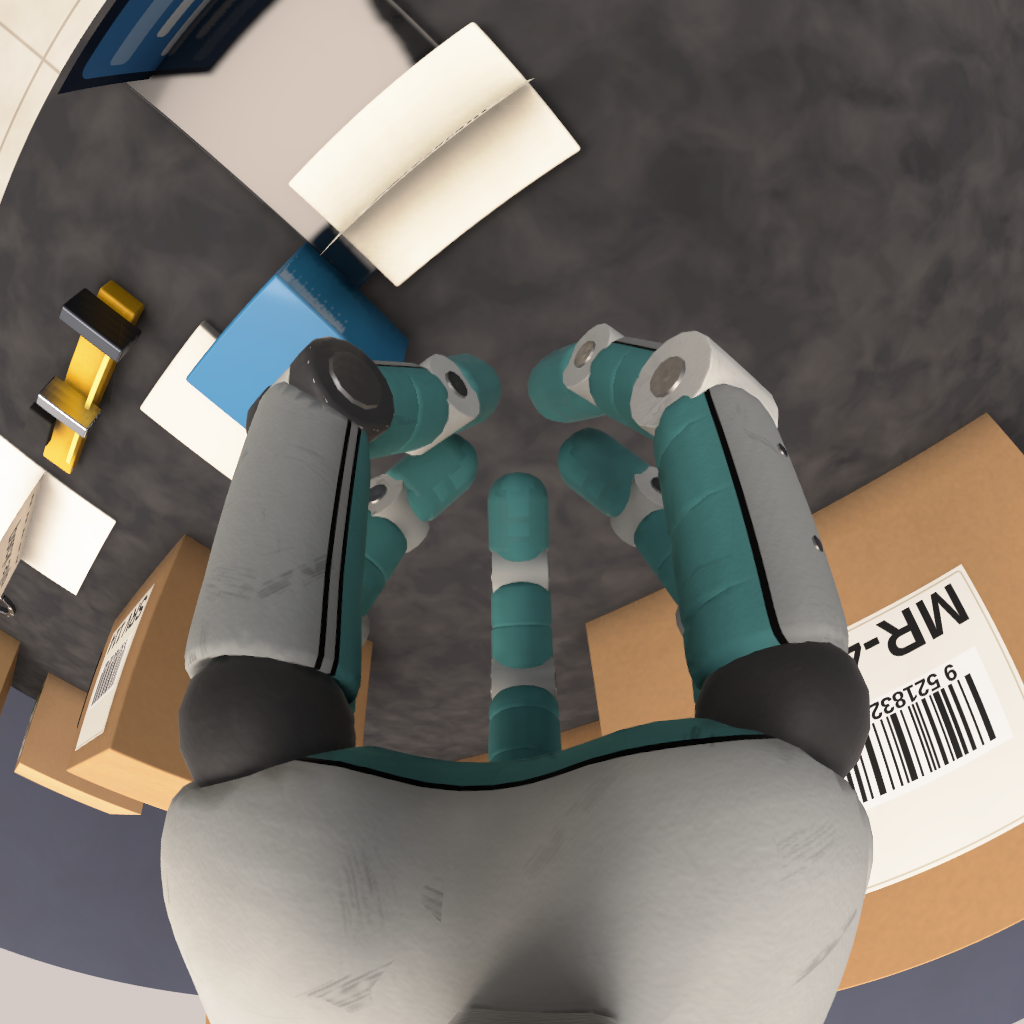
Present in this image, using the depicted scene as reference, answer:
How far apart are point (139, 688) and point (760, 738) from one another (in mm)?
447

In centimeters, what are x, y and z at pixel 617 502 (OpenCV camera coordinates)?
(2.7, -0.2, 13.3)

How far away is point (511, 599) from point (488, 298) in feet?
0.71

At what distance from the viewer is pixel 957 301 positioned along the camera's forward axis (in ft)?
0.92

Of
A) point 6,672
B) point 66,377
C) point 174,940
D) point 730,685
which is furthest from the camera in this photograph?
point 174,940

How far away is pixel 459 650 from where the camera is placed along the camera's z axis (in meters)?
0.60

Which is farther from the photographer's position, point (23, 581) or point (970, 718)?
point (23, 581)

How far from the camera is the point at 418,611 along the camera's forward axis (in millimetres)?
533

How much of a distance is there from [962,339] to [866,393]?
4.45 inches

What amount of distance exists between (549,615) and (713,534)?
9.8cm

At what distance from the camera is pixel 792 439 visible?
15.15 inches

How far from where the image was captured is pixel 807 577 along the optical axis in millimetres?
47

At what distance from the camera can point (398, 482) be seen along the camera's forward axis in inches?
5.21

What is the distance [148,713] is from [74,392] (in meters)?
0.26

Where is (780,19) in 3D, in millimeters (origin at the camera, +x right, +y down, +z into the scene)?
(146, -268, 162)

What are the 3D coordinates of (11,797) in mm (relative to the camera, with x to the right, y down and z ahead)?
(-1773, 1011, 1005)

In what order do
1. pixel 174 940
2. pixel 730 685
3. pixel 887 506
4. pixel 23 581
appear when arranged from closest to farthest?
pixel 730 685
pixel 887 506
pixel 23 581
pixel 174 940

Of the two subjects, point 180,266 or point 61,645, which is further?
point 61,645

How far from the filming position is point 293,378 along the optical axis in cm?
6.8

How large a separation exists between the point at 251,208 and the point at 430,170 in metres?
0.11

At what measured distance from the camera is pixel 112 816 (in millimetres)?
1314

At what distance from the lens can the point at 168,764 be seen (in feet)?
1.02

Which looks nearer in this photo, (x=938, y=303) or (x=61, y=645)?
(x=938, y=303)
